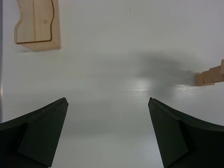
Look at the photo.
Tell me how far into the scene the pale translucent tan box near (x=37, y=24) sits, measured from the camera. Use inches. It's about 14.0 inches away.
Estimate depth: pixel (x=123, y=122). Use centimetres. Around 34.3 centimetres.
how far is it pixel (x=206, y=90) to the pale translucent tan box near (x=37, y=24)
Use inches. It's about 18.7 inches.
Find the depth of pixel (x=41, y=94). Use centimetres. Roughly 34.5 centimetres from the viewpoint.
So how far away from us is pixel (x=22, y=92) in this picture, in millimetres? Depth: 345 millimetres.
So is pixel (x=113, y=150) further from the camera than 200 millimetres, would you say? yes
